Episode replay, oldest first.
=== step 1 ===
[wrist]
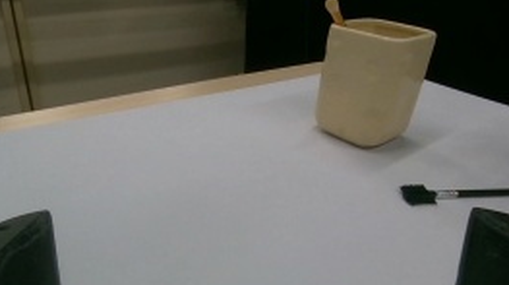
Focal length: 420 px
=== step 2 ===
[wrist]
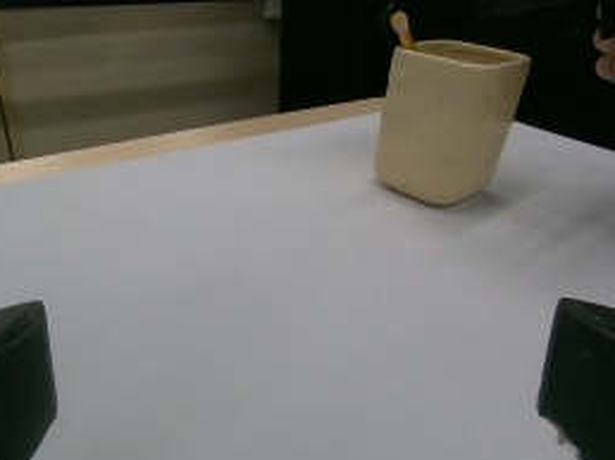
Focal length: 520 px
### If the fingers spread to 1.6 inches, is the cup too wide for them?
Yes.

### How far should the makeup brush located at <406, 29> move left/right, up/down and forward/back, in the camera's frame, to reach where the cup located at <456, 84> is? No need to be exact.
1 inch to the right, then 2 inches down, then 1 inch back.

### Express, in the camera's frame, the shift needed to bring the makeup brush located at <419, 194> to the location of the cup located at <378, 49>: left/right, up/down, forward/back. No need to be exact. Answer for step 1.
1 inch to the left, then 5 inches up, then 1 inch forward.

